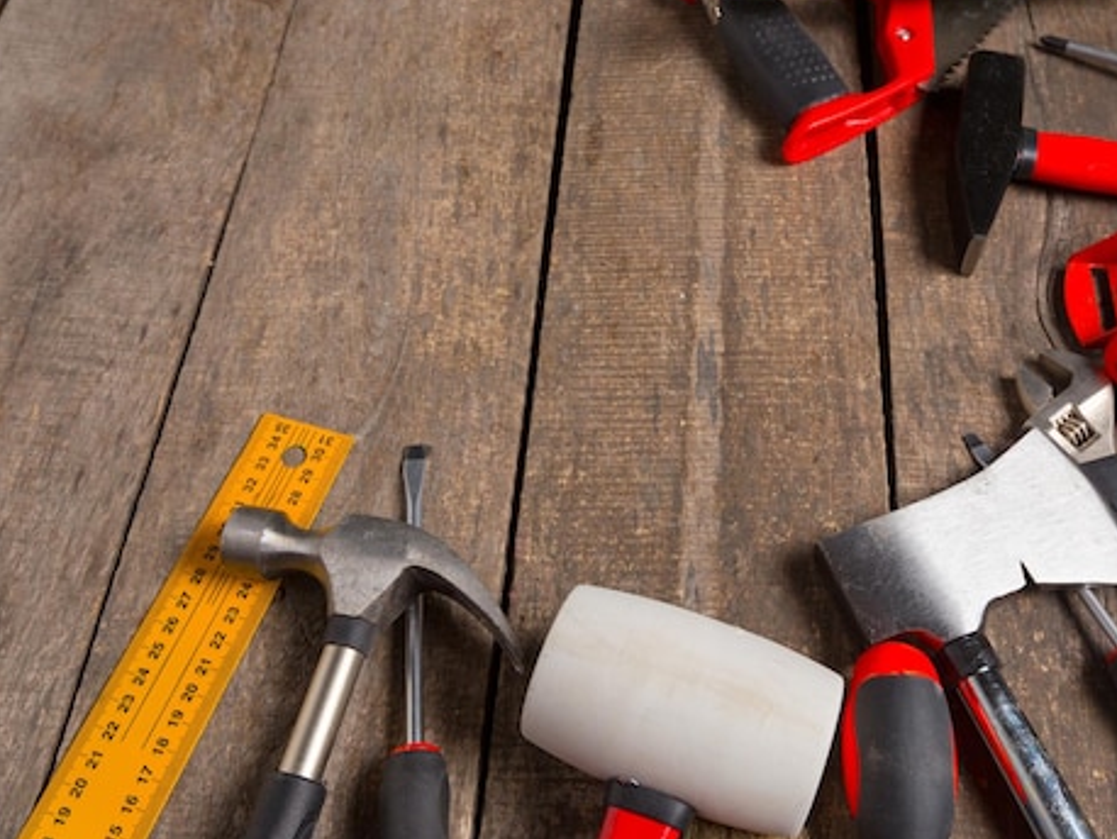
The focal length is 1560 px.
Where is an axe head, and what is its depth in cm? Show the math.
Pixel: (979, 547)
Endpoints: (840, 591), (1106, 506)
Size in the image = √((1106 − 840)² + (591 − 506)²) = 279 px
True size ≈ 10.4 cm
Distance from the camera = focal length × true size / size in the image = 1560 × 10.4 / 279 = 58.2 cm
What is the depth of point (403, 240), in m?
0.687
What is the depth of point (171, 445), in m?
0.631
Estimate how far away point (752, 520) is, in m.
0.618
